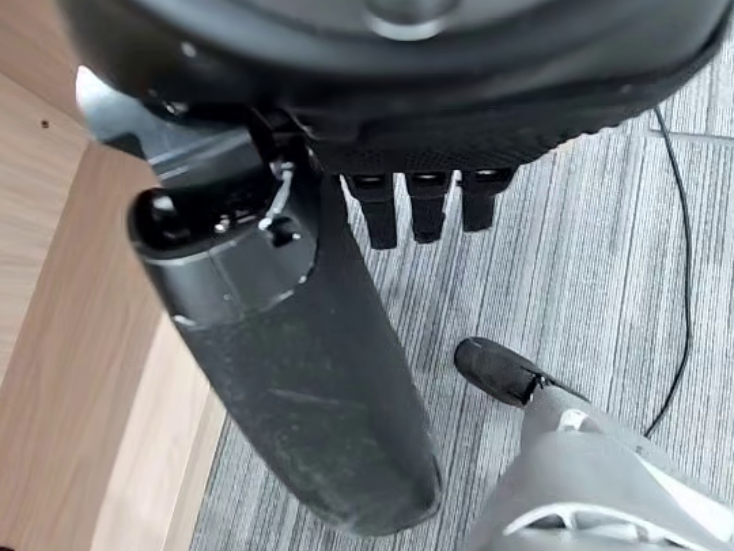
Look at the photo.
Distance of point column 647, row 431 from the lens?
About 20.1 inches
Depth to point column 519, row 395, please.
About 20.2 inches
How far into the scene is point column 344, row 456, counting from the camera?
About 3.0 inches
